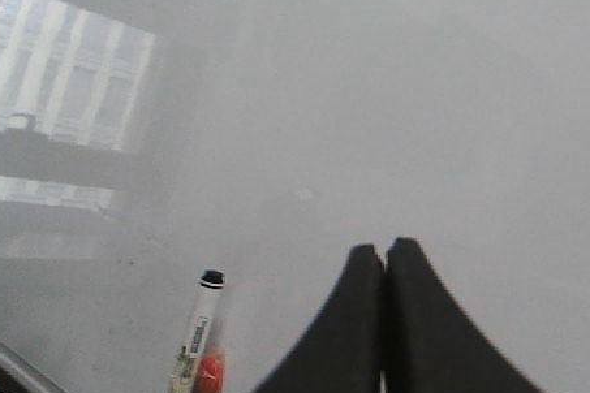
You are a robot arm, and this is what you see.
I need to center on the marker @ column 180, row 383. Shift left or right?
Left.

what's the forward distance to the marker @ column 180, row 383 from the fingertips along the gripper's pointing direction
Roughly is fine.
Approx. 9 inches.

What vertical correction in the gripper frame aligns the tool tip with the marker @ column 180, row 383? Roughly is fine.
Down 9 inches.

